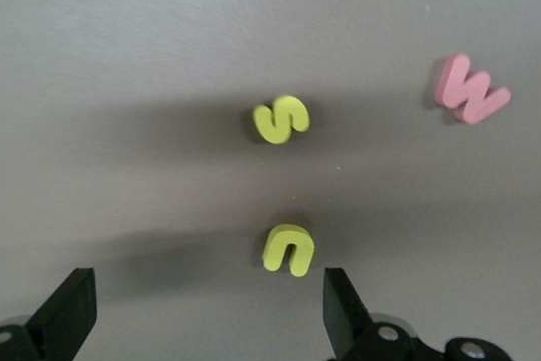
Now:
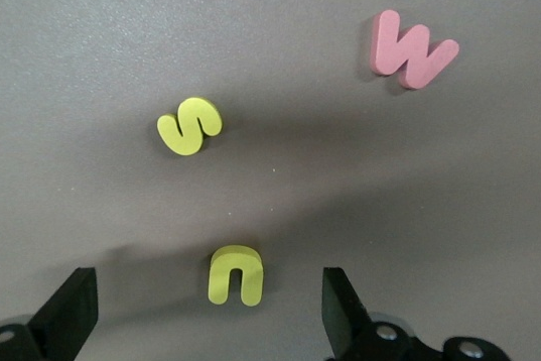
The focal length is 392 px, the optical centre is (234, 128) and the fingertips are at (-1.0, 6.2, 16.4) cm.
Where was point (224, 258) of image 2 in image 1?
[283, 234]
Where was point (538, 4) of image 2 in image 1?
out of view
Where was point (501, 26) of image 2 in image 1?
out of view
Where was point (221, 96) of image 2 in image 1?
[310, 99]
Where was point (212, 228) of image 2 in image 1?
[276, 207]
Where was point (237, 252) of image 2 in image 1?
[295, 230]
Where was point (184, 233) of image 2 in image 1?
[252, 207]
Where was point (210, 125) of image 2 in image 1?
[299, 122]
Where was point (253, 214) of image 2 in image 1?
[313, 201]
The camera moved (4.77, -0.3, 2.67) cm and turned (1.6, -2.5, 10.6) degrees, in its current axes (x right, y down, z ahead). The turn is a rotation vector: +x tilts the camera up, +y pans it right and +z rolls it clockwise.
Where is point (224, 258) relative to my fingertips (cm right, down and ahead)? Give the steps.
Same point in image 1: (283, 234)
Lens distortion: small
Without the rotation = (283, 234) rotated by (-1.6, 2.5, -10.6) degrees = (321, 234)
Disparity in x = 321 - 224 = 97 px
Pixels from centre = 321 - 234 = 87 px
Depth = (focal length * move right - pixels from centre * move ahead) / disparity = (392 * 4.77 - 87 * 2.67) / 97 = (1869.84 - 232.29) / 97 = 1637.55 / 97 = 16.9 cm
Right of the camera = (x - centre x) * depth / focal length = (224 - 234) * 16.9 / 392 = -0.4 cm
Down from the camera = (y - centre y) * depth / focal length = (258 - 128) * 16.9 / 392 = 5.6 cm
Offset = (right, down, depth) - fingertips = (-0.4, 5.6, 16.9) - (-1.0, 6.2, 16.4) = (0.6, -0.6, 0.5) cm
Between the fingers? maybe
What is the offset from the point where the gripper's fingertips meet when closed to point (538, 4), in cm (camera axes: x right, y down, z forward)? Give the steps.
Same point in image 1: out of view, so can't triangulate
Depth: about 16.2 cm
Right of the camera: about 12.7 cm
Down from the camera: about -5.2 cm
Offset = (right, down, depth) - fingertips = (12.7, -5.2, 16.2) - (-1.0, 6.2, 16.4) = (13.7, -11.4, -0.2) cm
Between the fingers? no
